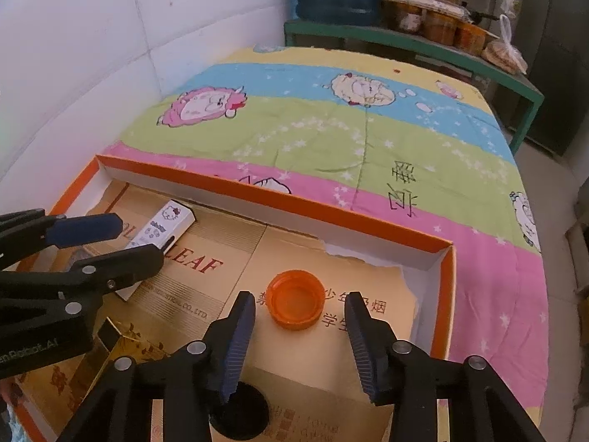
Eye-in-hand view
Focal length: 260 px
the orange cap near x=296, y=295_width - 3 centimeters
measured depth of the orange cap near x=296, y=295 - 13 centimeters
